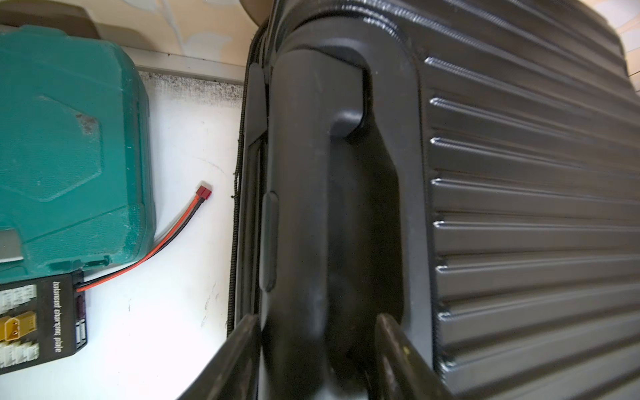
(1) To point the jaws dead-on at the teal tool case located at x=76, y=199, how much should they move horizontally and vertically in the gripper frame? No need to be exact.
Solution: 20 centimetres to the left and 1 centimetre up
(2) Robot self-check: advance 5 centimetres in gripper direction; still short of the teal tool case? Answer yes or no.
Solution: yes
